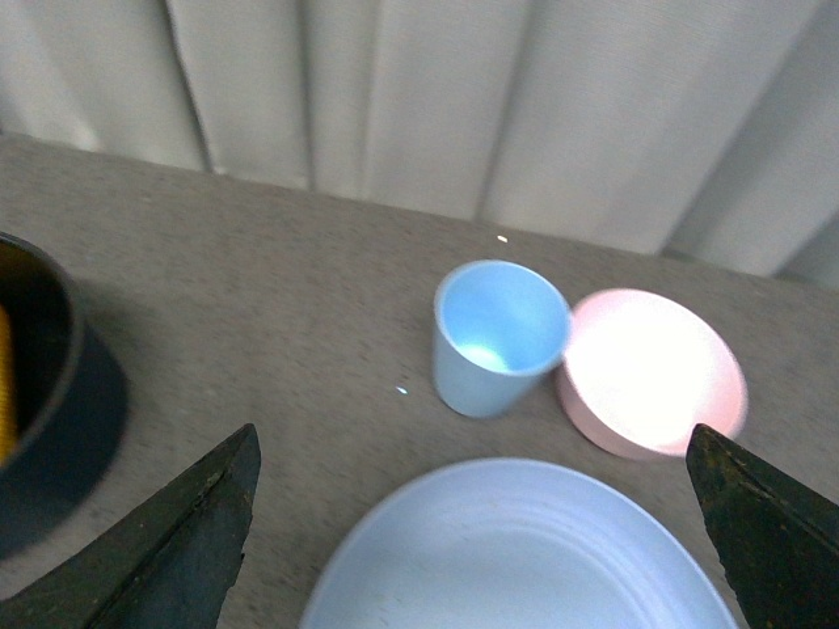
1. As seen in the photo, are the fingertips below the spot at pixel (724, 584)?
no
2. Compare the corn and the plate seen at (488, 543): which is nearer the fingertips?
the plate
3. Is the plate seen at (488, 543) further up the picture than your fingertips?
no
